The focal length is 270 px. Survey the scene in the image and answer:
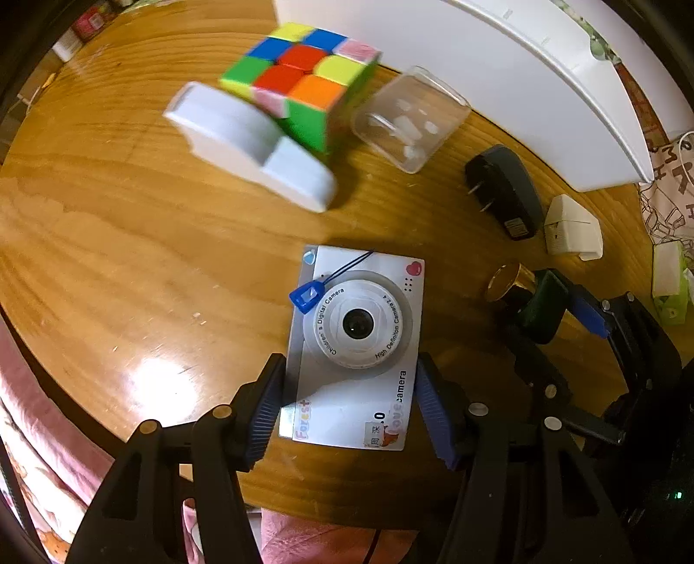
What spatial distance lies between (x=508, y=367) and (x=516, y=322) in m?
0.046

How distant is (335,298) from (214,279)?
0.234 feet

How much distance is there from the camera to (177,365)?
0.126 meters

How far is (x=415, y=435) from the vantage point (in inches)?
5.63

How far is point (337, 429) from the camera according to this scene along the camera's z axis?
0.103 meters

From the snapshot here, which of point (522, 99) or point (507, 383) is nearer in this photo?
point (522, 99)

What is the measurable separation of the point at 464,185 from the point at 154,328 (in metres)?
0.207

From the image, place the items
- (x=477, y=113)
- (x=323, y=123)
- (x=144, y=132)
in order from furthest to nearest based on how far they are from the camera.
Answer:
1. (x=477, y=113)
2. (x=144, y=132)
3. (x=323, y=123)

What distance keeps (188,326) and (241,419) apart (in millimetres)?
80

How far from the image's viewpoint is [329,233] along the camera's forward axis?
13.7 cm

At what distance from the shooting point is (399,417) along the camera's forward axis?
0.104m

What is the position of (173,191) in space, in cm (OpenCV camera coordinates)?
(-10.4, -5.9, 12.6)

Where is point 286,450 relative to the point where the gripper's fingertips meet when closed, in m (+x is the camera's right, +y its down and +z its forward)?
(-0.036, 0.059, 0.003)

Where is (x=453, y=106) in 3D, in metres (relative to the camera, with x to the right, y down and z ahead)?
(0.074, -0.128, 0.142)

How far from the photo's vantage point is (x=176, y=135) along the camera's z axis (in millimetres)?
125

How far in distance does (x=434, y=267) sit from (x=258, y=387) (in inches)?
4.33

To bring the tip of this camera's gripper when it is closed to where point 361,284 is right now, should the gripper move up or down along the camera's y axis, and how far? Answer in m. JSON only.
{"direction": "up", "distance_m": 0.037}

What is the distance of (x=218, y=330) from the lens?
0.130m

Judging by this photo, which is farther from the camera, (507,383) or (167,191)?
(507,383)

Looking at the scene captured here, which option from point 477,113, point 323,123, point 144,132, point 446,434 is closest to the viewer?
point 446,434

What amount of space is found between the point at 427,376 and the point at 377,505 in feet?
0.413

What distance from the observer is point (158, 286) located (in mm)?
125

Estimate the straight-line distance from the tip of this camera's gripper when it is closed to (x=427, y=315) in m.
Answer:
0.051

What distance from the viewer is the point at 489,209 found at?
0.148 metres

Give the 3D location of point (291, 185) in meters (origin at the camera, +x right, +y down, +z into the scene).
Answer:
(-0.024, -0.045, 0.106)

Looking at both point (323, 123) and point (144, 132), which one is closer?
point (323, 123)

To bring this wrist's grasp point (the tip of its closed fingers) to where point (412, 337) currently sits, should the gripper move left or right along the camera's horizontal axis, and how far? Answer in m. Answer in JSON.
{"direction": "right", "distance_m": 0.028}
